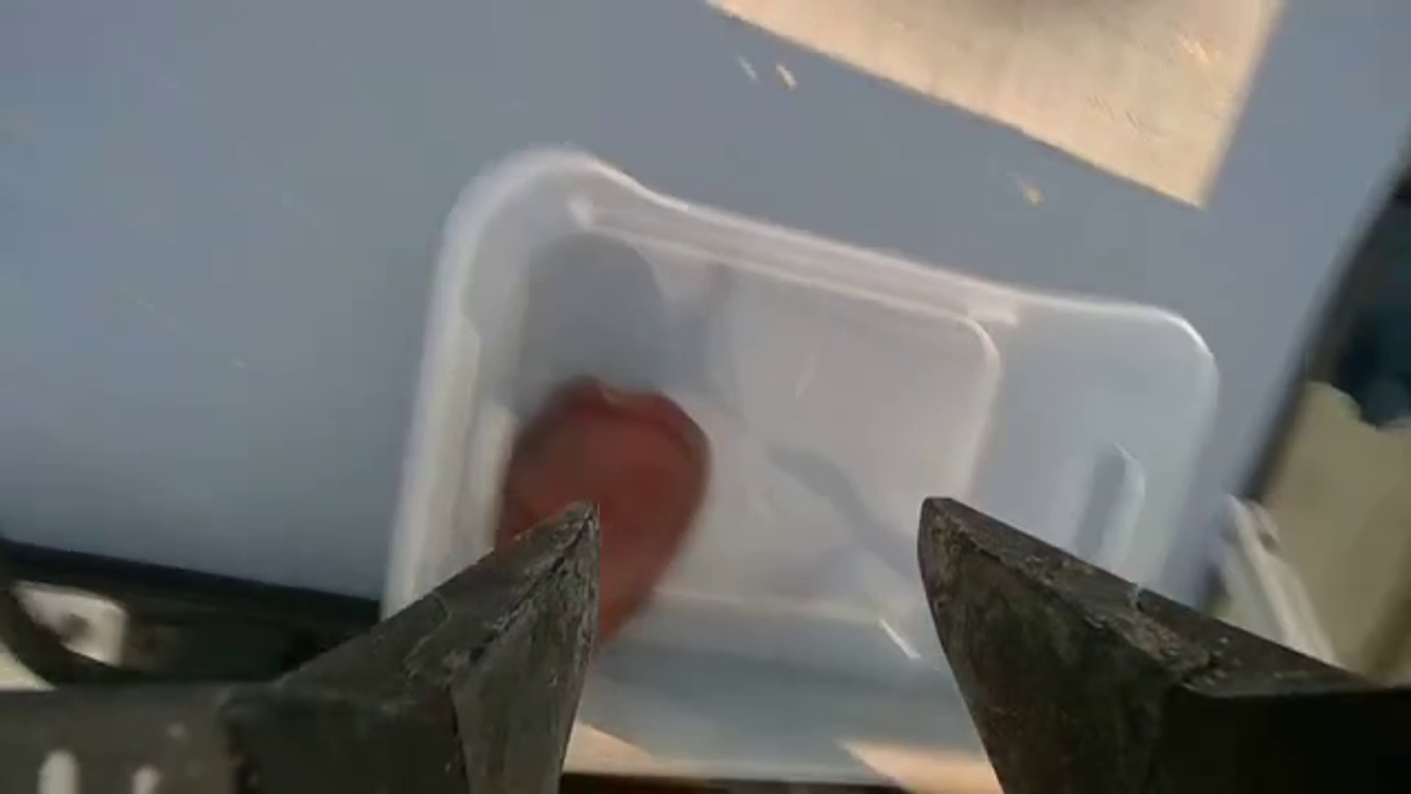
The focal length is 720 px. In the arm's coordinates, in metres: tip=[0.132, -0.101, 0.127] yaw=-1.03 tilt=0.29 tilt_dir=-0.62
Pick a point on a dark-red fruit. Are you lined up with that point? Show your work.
Dark-red fruit: pixel (607, 486)
Where the gripper would land: (661, 401)
Offset right in the image ~ -0.017 m
Offset up in the image ~ -0.019 m
Image right, in the arm's axes = (cos(yaw), sin(yaw)) = (cos(-1.03), sin(-1.03)) = (0.515, -0.857)
Image up, in the arm's axes = (-sin(yaw), cos(yaw)) = (0.857, 0.515)
Move = offset right * image right + offset up * image up = -0.017 * (0.515, -0.857) + (-0.019) * (0.857, 0.515) = (-0.025, 0.005) m
New position = tip + move = (0.132, -0.101) + (-0.025, 0.005) = (0.107, -0.096) m
Length of the move = sqrt((-0.025)**2 + 0.005**2) = 0.025 m
Lined up (within 0.02 m)? 0.025 >= 0.02, so no
